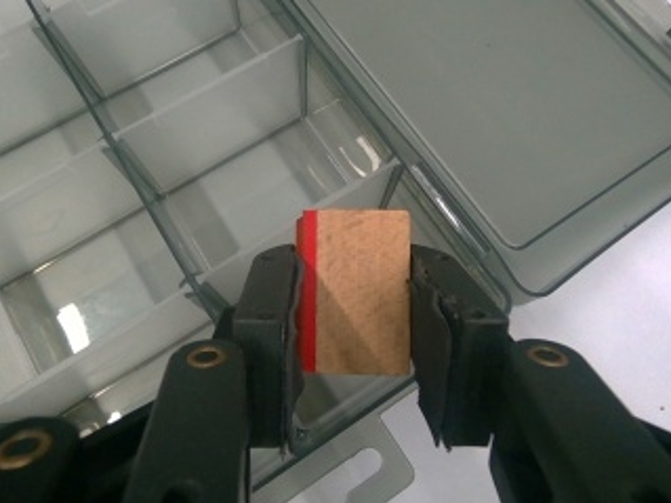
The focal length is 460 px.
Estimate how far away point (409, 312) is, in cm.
8.4
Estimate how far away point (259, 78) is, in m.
0.137
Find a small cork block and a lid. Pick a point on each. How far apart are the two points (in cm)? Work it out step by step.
Small cork block: pixel (352, 240), depth ≈ 8.2 cm
Lid: pixel (568, 106), depth ≈ 17.0 cm
Difference in the image plane ≈ 10.3 cm
Depth difference = 17.0 - 8.2 = 8.8 cm
Distance = √(difference in the image plane² + depth difference²) = √(10.3² + 8.8²) = 13.5 cm
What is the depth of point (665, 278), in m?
0.159
